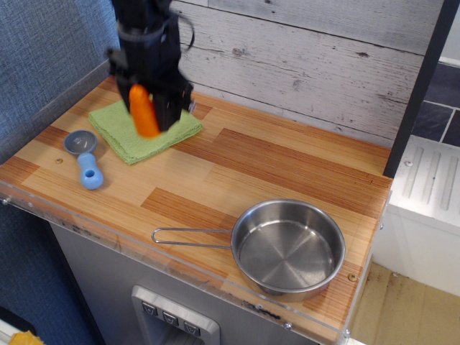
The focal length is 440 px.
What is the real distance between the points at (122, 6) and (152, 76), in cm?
6.8
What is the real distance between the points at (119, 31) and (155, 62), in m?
0.041
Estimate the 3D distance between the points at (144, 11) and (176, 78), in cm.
6.7
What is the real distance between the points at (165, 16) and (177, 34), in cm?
2.1
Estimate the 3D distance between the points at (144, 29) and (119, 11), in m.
0.023
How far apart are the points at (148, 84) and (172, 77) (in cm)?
3.3
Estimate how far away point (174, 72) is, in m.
0.400
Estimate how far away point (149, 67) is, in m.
0.386
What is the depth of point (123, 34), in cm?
35.9
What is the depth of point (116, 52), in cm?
41.7
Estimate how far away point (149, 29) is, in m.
0.359
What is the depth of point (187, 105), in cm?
39.9
